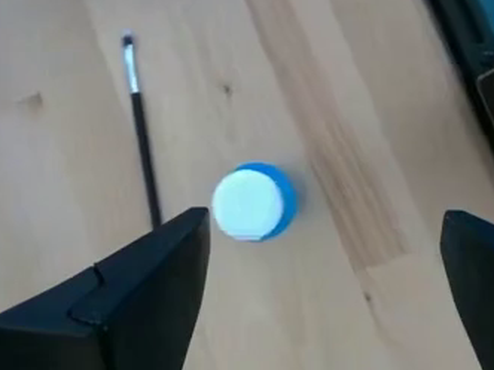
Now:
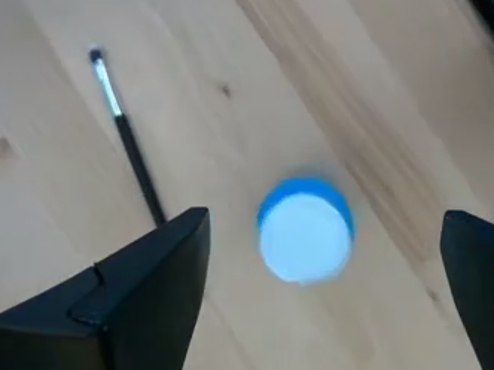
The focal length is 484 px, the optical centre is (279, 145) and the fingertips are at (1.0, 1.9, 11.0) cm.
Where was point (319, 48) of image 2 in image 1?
[312, 70]
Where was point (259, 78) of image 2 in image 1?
[257, 85]
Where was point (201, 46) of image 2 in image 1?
[215, 50]
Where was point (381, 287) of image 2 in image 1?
[325, 282]
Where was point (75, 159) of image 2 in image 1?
[92, 123]
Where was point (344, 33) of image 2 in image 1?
[336, 62]
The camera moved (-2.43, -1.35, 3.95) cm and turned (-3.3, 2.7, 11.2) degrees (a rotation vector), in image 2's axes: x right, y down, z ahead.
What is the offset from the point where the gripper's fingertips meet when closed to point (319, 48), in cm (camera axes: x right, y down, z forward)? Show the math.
In image 1: (312, 70)
Lens distortion: small
Corrected for the turn = (312, 70) rotated by (3.3, -2.7, -11.2) degrees = (271, 39)
Parallax in x = 271 - 319 = -48 px
Pixels from centre = 271 - 279 = -8 px
Depth = (focal length * move right - pixels from centre * move ahead) / parallax = (484 * (-2.43) - (-8) * 3.95) / (-48) = (-1176.12 - (-31.6)) / (-48) = -1144.52 / (-48) = 23.8 cm
Right of the camera = (x - centre x) * depth / focal length = (319 - 279) * 23.8 / 484 = 2.0 cm
Down from the camera = (y - centre y) * depth / focal length = (48 - 145) * 23.8 / 484 = -4.8 cm
From the fingertips = (right, down, depth) - fingertips = (2.0, -4.8, 23.8) - (1.0, 1.9, 11.0) = (1.0, -6.7, 12.8) cm
Between the fingers? no
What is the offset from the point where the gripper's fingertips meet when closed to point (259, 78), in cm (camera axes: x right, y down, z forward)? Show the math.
In image 1: (257, 85)
Lens distortion: small
Corrected for the turn = (257, 85) rotated by (3.3, -2.7, -11.2) degrees = (220, 64)
Parallax in x = 220 - 259 = -39 px
Pixels from centre = 220 - 279 = -59 px
Depth = (focal length * move right - pixels from centre * move ahead) / parallax = (484 * (-2.43) - (-59) * 3.95) / (-39) = (-1176.12 - (-233.05)) / (-39) = -943.07 / (-39) = 24.2 cm
Right of the camera = (x - centre x) * depth / focal length = (259 - 279) * 24.2 / 484 = -1.0 cm
Down from the camera = (y - centre y) * depth / focal length = (78 - 145) * 24.2 / 484 = -3.3 cm
From the fingertips = (right, down, depth) - fingertips = (-1.0, -3.3, 24.2) - (1.0, 1.9, 11.0) = (-2.0, -5.2, 13.2) cm
Between the fingers? no
